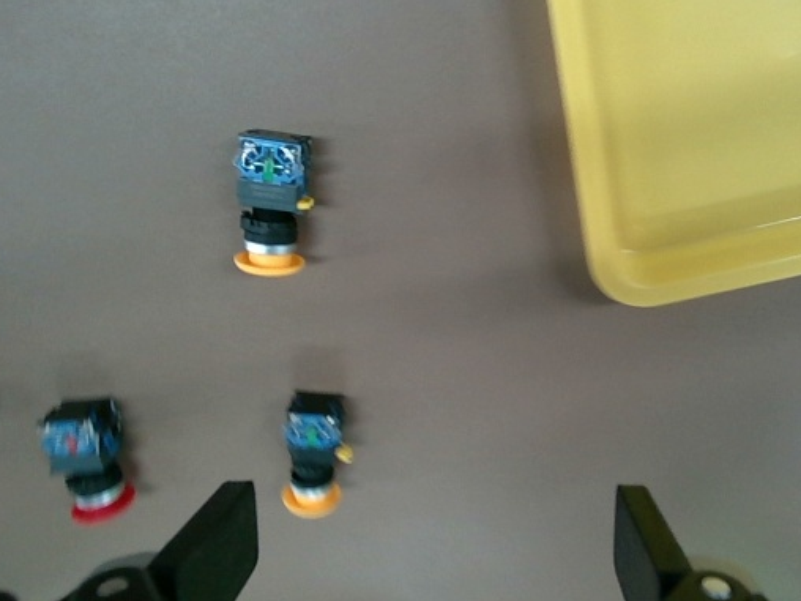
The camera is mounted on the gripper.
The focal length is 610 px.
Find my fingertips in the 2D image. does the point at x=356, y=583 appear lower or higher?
lower

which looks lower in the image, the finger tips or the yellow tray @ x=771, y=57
the finger tips

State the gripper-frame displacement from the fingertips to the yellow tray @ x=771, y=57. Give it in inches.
right 7.0, up 6.4, forward 7.9

